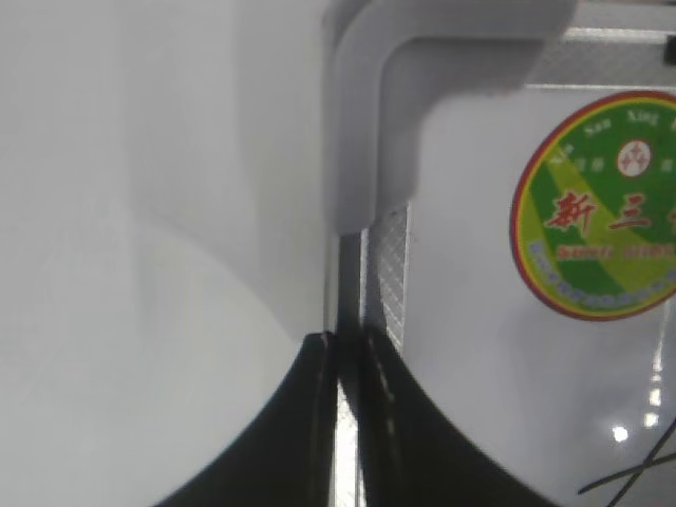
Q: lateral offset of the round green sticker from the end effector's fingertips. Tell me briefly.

Maybe 57 mm to the right.

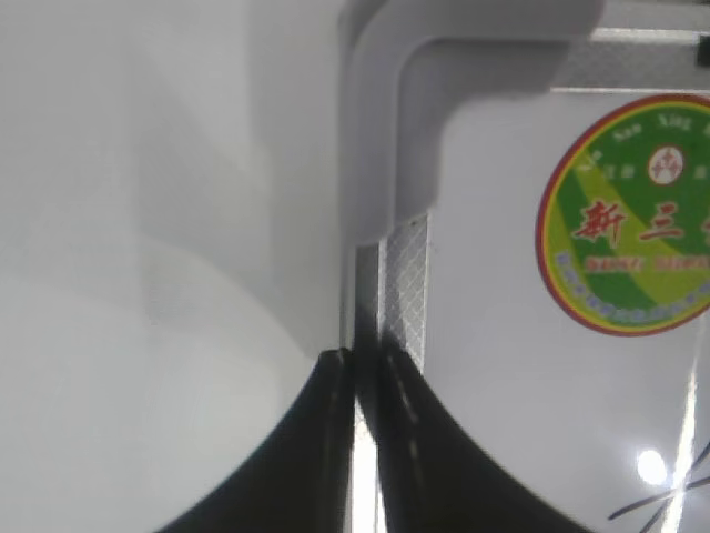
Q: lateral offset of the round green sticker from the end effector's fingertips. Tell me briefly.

Maybe 57 mm to the right.

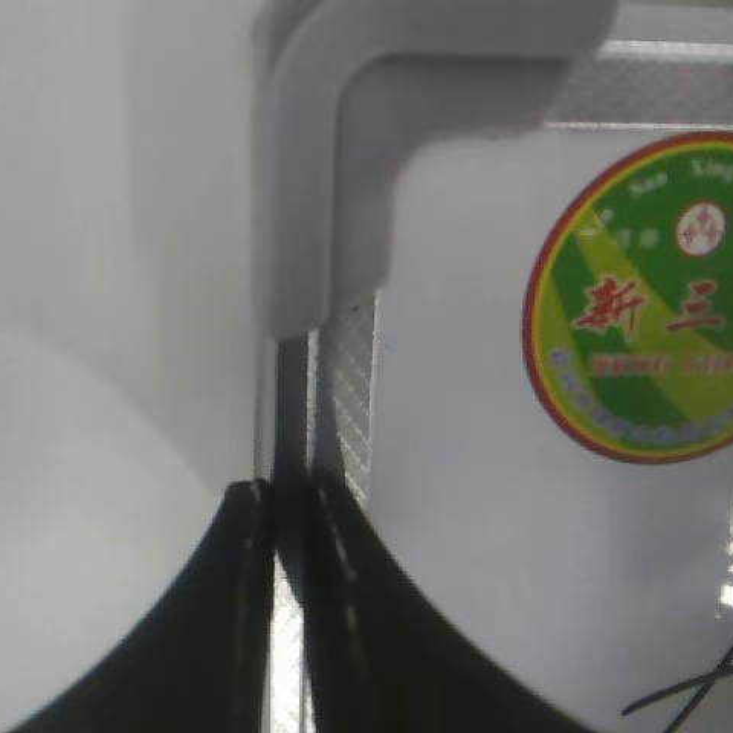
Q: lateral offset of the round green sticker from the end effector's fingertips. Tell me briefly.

Maybe 57 mm to the right.

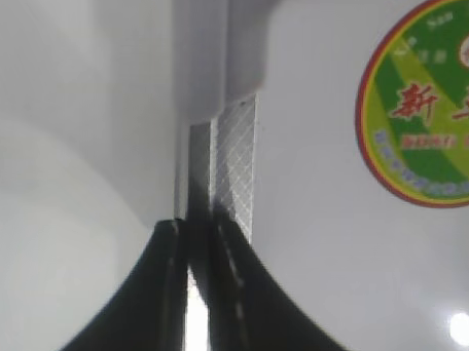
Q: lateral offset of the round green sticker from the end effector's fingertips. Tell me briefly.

Maybe 57 mm to the right.

